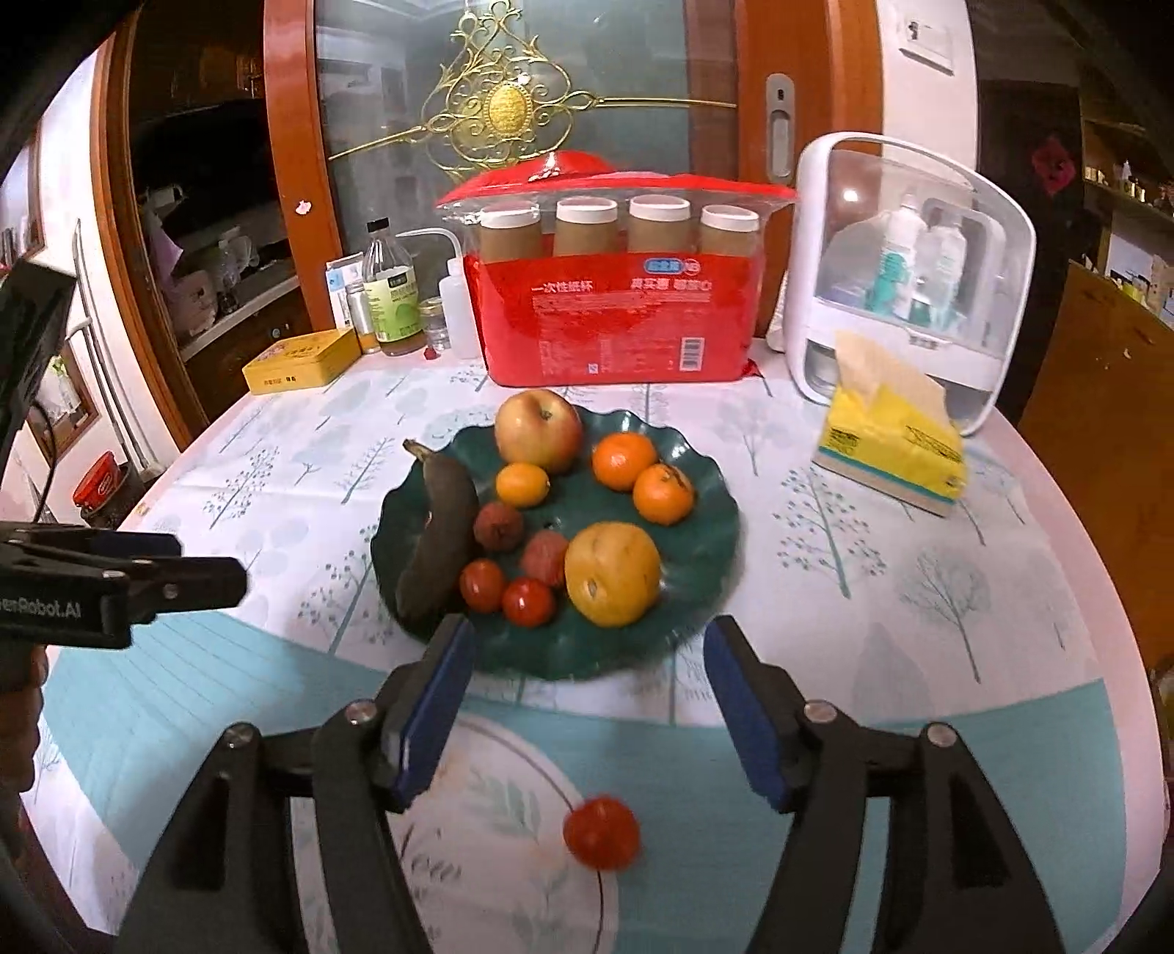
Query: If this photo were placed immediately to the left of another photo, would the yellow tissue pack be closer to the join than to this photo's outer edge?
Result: yes
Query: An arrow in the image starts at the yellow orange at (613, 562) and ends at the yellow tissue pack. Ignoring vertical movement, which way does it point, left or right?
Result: right
